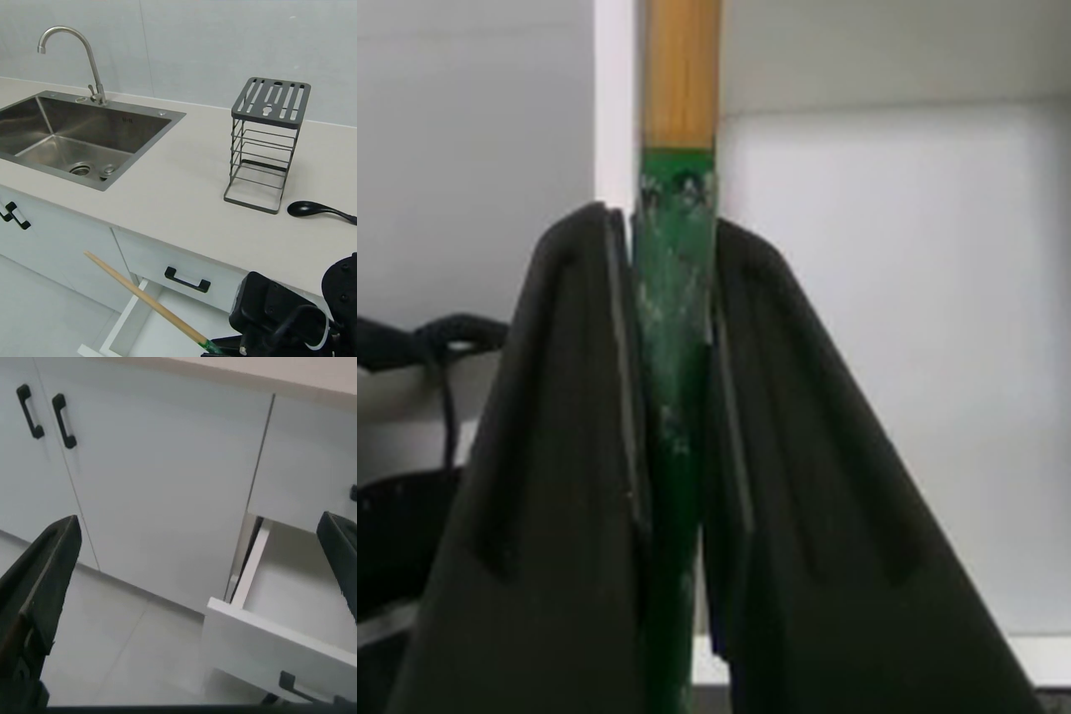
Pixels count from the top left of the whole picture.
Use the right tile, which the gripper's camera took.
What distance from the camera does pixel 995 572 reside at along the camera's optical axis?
1.839ft

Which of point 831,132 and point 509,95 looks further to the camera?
point 509,95

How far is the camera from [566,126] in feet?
3.319

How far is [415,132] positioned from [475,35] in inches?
4.55

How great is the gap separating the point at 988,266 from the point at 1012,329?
0.036m

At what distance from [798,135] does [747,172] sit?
3.5 cm

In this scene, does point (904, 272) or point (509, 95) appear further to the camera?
point (509, 95)

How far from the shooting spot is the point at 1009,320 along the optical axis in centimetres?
59.3

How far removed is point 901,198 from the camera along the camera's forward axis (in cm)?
60.5

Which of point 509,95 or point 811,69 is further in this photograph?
point 509,95

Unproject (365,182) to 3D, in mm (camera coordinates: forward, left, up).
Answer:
(1036, 345, 172)

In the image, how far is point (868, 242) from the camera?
0.597 metres

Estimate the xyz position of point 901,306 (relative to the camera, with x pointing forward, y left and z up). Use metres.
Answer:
(0.588, -0.096, 0.027)

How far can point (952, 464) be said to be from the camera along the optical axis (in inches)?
22.40

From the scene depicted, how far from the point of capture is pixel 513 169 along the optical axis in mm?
1013

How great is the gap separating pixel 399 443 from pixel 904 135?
1.357 ft

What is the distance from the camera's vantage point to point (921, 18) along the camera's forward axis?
55.1cm

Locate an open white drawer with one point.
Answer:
[914, 316]
